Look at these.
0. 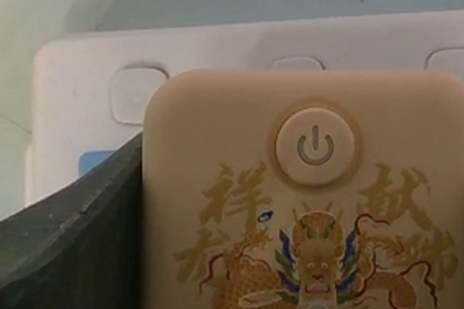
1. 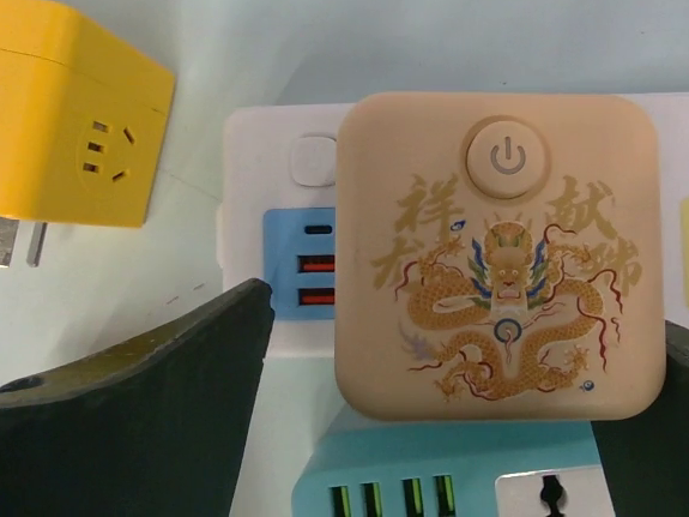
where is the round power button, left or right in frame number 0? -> Right.
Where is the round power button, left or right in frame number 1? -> Right.
